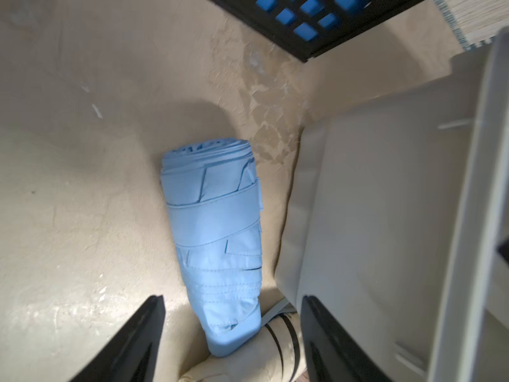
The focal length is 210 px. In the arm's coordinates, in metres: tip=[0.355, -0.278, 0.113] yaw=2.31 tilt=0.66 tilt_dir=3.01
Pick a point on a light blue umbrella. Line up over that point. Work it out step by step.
Light blue umbrella: at (217, 231)
Spot straight below the gripper: (190, 260)
Gap right in the image: about 0.016 m
Gap up in the image: about 0.018 m
Image right, in the arm's axes = (cos(yaw), sin(yaw)) = (cos(2.31), sin(2.31)) = (-0.674, 0.739)
Image up, in the arm's axes = (-sin(yaw), cos(yaw)) = (-0.739, -0.674)
Move = gap right * image right + gap up * image up = 0.016 * (-0.674, 0.739) + 0.018 * (-0.739, -0.674) = (-0.024, 0.000) m
New position = tip + move = (0.355, -0.278) + (-0.024, 0.000) = (0.331, -0.278) m
Length of the move = sqrt((-0.024)^2 + 0.000^2) = 0.024 m
Lined up to begin with (within 0.02 m)? 0.024 >= 0.02, so no
